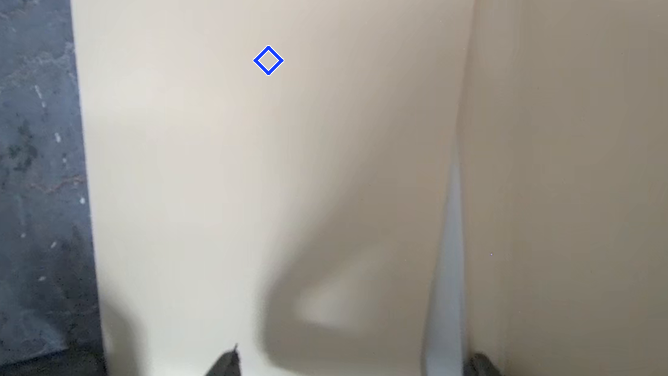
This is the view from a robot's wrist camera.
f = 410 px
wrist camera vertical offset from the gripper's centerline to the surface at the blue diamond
Up by 2.4 in

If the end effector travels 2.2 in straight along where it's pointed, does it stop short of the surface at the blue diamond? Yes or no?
No

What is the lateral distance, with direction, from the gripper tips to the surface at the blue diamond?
Left by 0.7 in

